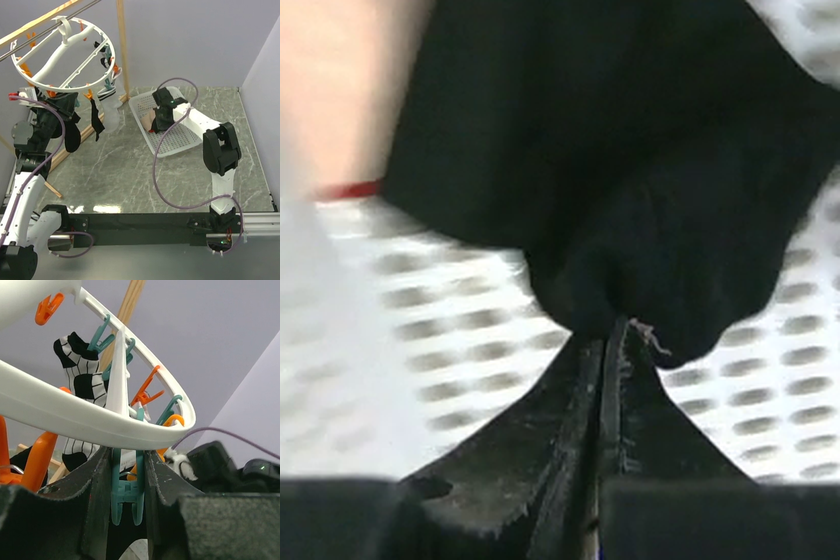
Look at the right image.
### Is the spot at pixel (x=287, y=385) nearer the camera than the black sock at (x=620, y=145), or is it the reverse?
The black sock at (x=620, y=145)

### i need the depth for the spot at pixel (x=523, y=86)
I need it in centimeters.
Around 16.0 centimeters

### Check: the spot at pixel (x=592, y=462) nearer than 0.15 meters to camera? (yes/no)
Yes

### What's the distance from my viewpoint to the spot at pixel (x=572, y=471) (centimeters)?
Around 8.3 centimeters

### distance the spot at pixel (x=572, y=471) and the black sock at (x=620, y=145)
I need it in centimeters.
Around 10.0 centimeters

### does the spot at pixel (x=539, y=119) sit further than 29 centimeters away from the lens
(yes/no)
No

